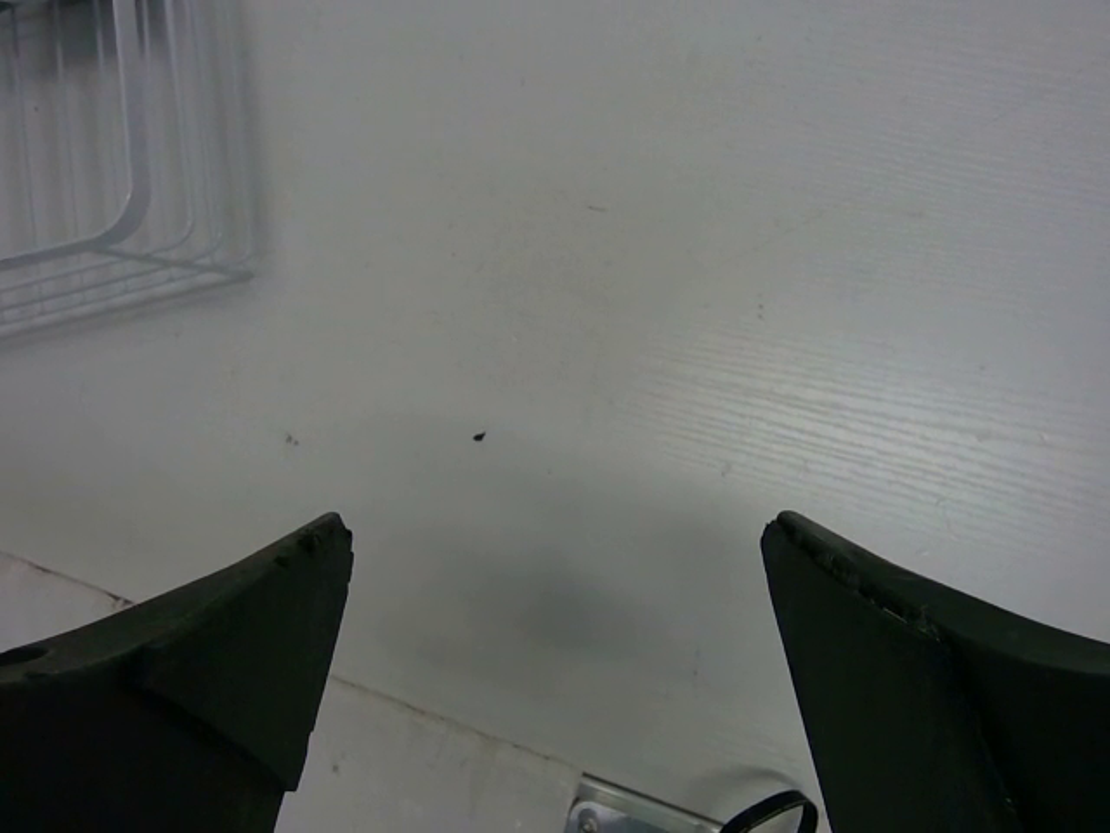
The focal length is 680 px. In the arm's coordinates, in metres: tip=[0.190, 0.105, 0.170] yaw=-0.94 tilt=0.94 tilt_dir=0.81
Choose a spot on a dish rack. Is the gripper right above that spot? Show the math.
Dish rack: at (136, 61)
Spot straight below the gripper: (648, 499)
Offset right in the image ≈ -0.301 m
Offset up in the image ≈ 0.262 m
Image right, in the arm's axes = (cos(yaw), sin(yaw)) = (cos(-0.94), sin(-0.94)) = (0.590, -0.808)
Image up, in the arm's axes = (-sin(yaw), cos(yaw)) = (0.808, 0.590)
Move = offset right × image right + offset up × image up = -0.301 × (0.590, -0.808) + 0.262 × (0.808, 0.590) = (0.034, 0.398) m
New position = tip + move = (0.190, 0.105) + (0.034, 0.398) = (0.224, 0.503) m
Length of the move = √(0.034² + 0.398²) = 0.399 m
Lined up (within 0.02 m)? 0.399 ≥ 0.02, so no
